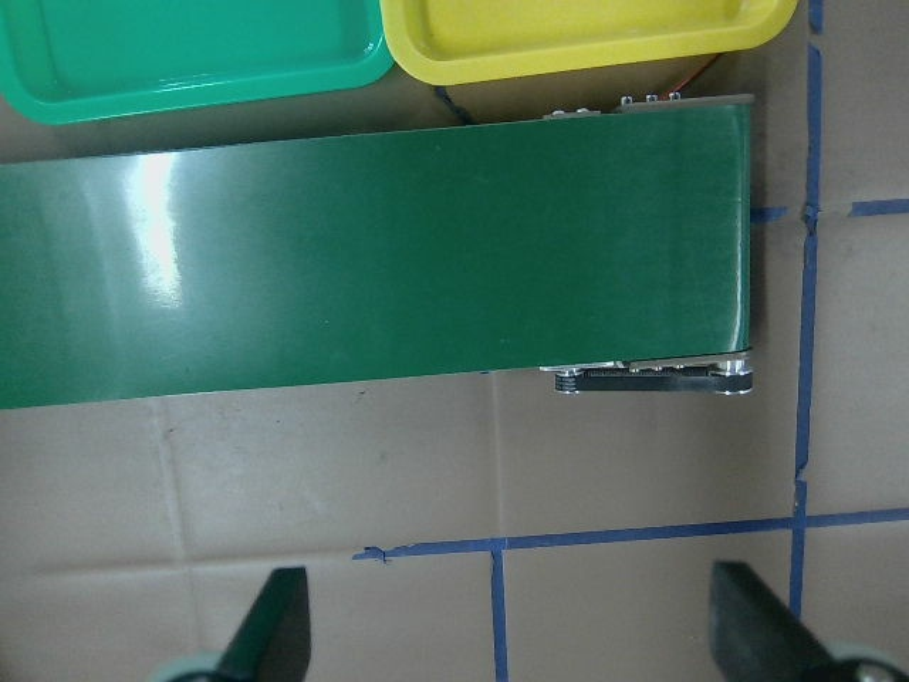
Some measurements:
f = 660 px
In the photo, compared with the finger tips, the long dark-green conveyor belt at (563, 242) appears higher.
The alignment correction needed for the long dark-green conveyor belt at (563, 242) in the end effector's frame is 0.051 metres right and 0.096 metres up.
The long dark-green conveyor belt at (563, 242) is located 0.269 metres from the end effector's fingertips.
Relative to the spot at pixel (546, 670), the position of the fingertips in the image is higher.
